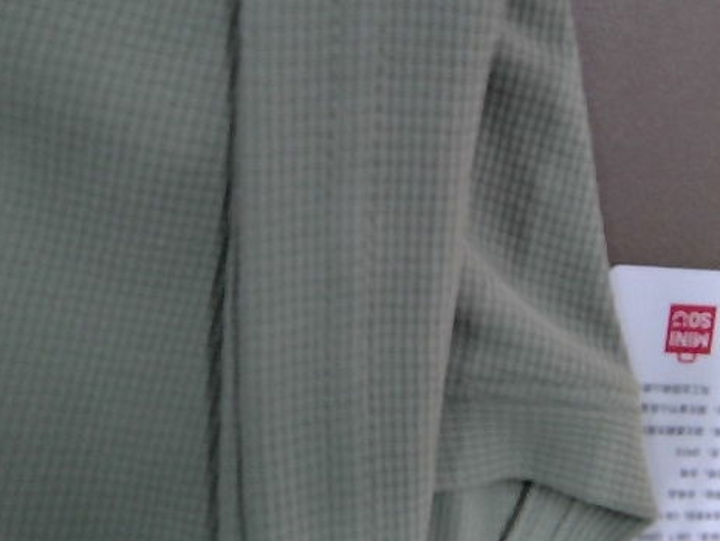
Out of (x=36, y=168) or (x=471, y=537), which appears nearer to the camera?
(x=36, y=168)

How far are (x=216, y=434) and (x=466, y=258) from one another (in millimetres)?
55

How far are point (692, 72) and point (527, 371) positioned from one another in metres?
0.068

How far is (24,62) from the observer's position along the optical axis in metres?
0.117

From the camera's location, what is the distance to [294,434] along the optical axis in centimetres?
12.4

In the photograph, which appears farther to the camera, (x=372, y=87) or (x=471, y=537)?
(x=471, y=537)

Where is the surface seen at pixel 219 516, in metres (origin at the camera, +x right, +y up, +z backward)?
(-0.025, -0.043, -0.128)

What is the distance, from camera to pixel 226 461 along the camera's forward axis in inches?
4.97

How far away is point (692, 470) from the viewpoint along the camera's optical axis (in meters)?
0.150

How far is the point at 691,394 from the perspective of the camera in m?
0.148

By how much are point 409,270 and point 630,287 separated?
0.051m

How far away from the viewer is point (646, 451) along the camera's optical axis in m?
0.149

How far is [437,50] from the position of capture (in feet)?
0.380

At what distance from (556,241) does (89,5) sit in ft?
0.300

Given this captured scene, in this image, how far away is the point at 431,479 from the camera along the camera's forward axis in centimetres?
13.2

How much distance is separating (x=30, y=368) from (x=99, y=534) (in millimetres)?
32

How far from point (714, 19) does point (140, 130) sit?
0.112 meters

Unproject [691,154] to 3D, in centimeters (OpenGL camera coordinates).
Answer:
(6.7, 2.3, -14.1)

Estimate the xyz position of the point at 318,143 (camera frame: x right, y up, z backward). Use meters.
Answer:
(-0.007, 0.021, -0.119)

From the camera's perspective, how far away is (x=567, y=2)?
133 millimetres
